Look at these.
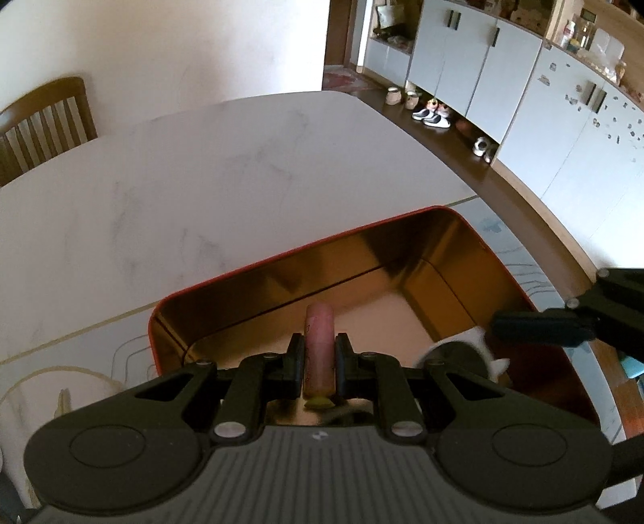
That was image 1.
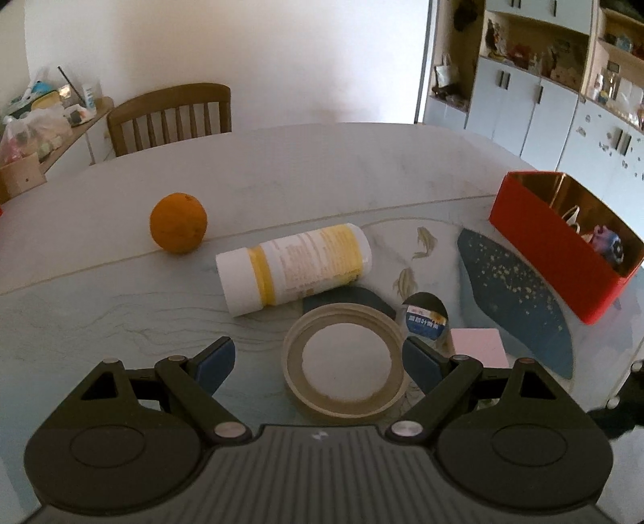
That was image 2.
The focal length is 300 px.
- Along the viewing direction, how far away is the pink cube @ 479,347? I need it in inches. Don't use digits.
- seven inches
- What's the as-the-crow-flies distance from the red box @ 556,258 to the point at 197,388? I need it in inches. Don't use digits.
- twelve inches
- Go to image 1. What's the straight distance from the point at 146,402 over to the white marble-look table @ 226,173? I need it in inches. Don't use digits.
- ten inches
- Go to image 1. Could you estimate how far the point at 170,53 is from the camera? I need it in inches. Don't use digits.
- twenty-seven inches
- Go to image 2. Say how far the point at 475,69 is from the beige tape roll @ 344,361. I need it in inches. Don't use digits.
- one hundred twelve inches
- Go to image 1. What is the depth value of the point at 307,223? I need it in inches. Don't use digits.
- nine inches
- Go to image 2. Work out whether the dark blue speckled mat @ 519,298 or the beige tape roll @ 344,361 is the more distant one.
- the dark blue speckled mat
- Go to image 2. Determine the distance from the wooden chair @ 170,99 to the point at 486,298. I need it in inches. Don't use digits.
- forty-two inches
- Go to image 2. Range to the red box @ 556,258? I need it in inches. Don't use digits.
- nine inches
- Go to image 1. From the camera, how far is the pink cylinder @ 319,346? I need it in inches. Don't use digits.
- six inches
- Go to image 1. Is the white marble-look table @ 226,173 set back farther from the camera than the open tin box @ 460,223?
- yes
